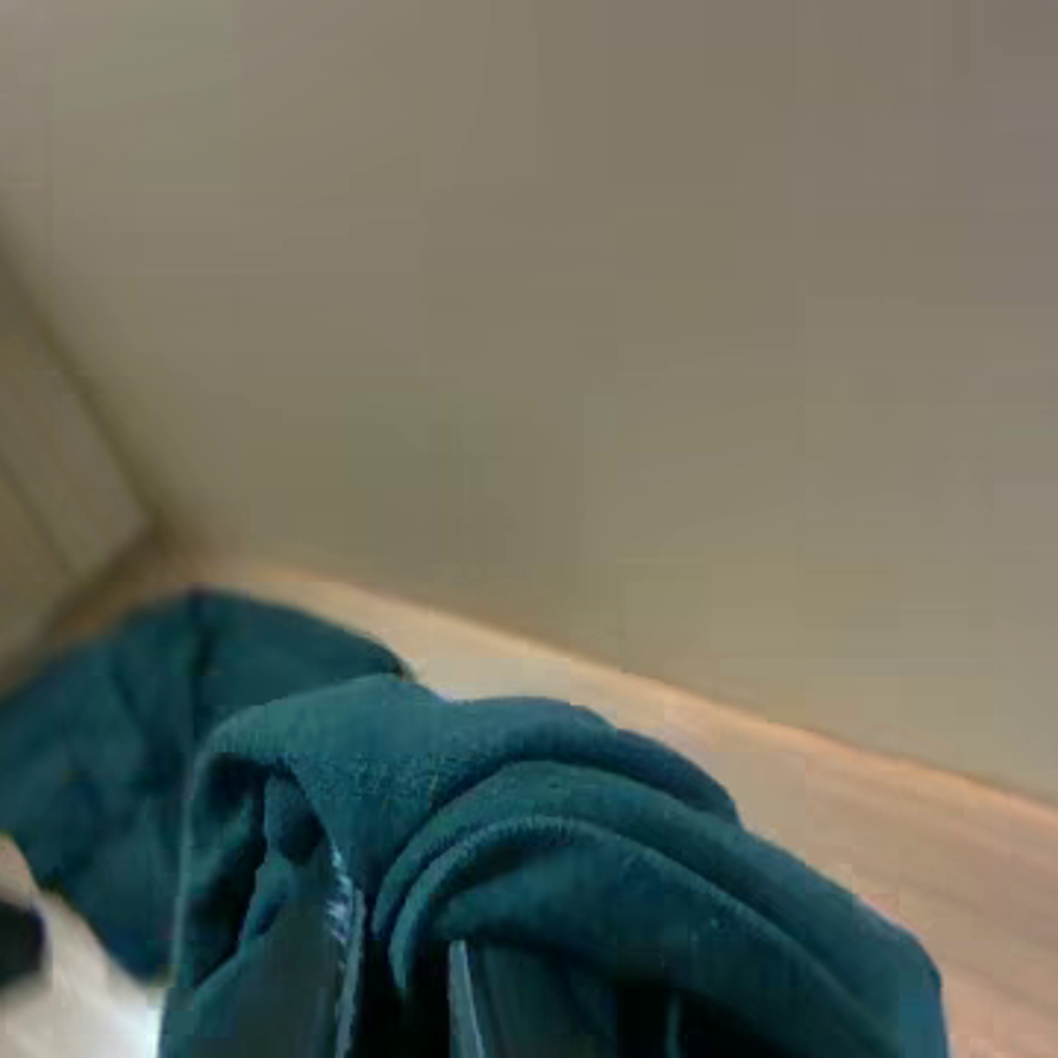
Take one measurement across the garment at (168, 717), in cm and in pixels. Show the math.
Physical size ≈ 28.6 cm
Endpoints: (39, 879), (259, 604)
Apparent size = √((259 − 39)² + (879 − 604)²) = 352 px
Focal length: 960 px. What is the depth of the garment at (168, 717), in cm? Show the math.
Depth = focal length × physical size / apparent size = 960 × 28.6 / 352 = 78.0 cm
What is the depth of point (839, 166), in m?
0.413
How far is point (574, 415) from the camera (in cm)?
61.3
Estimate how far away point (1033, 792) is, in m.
0.614
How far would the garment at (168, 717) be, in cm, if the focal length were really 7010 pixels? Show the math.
Depth = focal length × physical size / apparent size = 7010 × 28.6 / 352 = 569.6 cm
